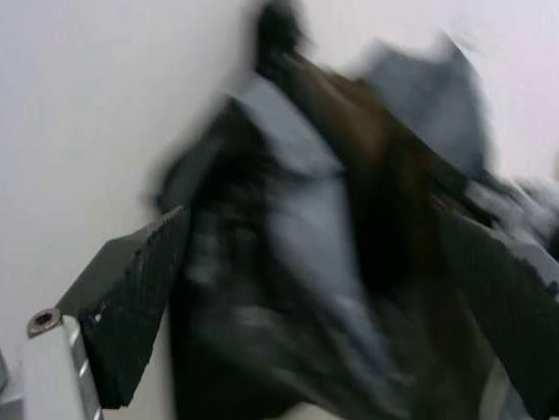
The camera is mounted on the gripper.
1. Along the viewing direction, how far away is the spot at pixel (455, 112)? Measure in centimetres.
24.5cm
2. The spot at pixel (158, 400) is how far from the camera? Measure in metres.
0.352m
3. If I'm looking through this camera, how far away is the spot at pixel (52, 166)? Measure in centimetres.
27.8cm
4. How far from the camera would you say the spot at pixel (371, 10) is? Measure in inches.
20.8in
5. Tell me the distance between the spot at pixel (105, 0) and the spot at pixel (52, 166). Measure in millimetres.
121mm
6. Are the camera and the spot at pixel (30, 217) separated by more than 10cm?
Yes
